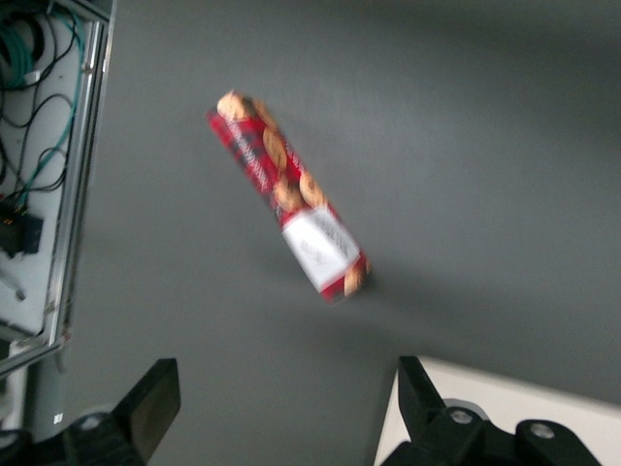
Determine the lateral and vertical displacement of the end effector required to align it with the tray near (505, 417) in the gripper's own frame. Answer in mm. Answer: Right by 230mm, down by 191mm
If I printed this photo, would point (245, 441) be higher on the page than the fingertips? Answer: No
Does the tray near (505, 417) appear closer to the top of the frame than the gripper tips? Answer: No
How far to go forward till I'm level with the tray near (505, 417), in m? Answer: 0.229m
